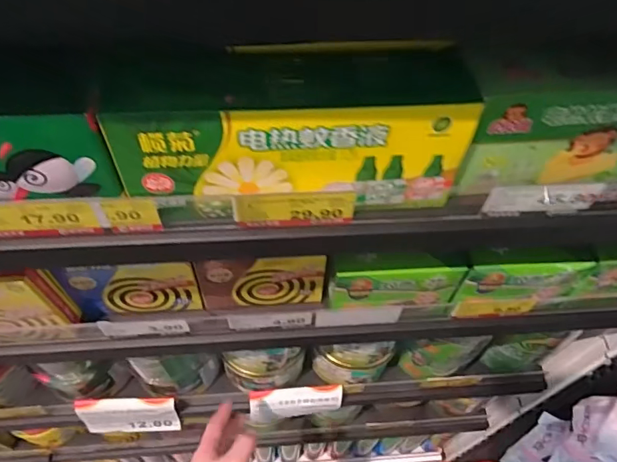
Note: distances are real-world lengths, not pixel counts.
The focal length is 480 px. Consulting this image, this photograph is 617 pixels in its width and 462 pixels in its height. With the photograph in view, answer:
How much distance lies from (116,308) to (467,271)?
37.7cm

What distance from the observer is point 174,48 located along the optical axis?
0.341m

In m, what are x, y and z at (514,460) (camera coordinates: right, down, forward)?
(0.395, 0.441, 0.927)

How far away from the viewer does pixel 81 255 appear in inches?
17.02

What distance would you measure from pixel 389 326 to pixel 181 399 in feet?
1.188

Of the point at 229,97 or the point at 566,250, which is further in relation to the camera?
the point at 566,250

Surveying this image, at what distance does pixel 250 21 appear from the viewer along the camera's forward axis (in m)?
0.347

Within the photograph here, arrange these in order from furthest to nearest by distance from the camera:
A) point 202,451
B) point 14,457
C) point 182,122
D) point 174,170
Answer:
point 14,457
point 202,451
point 174,170
point 182,122

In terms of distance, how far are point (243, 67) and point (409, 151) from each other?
0.427 ft

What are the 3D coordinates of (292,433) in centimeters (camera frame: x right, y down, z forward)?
(-3.3, 42.3, 100.7)

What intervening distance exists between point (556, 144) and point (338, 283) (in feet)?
0.747

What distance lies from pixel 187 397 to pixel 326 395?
213 millimetres

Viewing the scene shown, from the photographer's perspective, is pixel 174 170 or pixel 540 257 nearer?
pixel 174 170

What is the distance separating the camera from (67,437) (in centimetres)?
96.3

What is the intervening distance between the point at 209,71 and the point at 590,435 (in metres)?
0.767

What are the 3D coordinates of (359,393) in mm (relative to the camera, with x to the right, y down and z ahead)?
(82, 264, 779)

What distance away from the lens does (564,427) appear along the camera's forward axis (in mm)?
818

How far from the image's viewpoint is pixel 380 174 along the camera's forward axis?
0.360 m

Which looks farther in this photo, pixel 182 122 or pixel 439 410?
pixel 439 410

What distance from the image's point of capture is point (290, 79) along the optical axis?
0.322m

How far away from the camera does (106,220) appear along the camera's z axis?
36.1cm

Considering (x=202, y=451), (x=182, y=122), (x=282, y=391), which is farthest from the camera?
(x=282, y=391)

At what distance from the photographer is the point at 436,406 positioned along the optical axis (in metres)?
1.037
